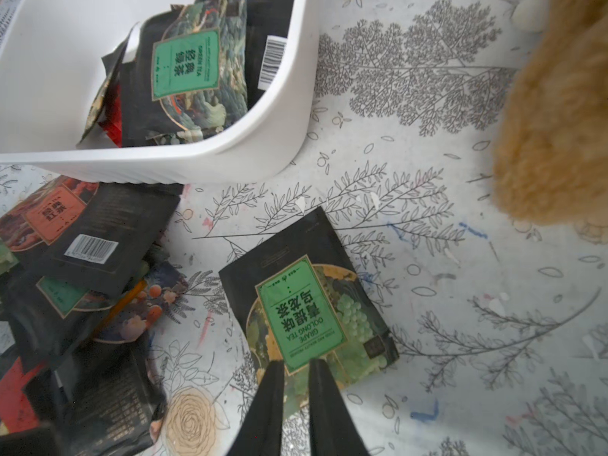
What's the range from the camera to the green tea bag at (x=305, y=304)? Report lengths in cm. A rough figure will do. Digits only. 15
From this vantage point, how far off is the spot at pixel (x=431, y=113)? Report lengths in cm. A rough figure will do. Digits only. 16
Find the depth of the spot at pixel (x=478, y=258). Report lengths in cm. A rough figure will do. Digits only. 13
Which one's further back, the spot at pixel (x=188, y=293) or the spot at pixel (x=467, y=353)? spot at pixel (x=188, y=293)
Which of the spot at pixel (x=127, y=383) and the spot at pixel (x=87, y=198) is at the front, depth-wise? spot at pixel (x=127, y=383)
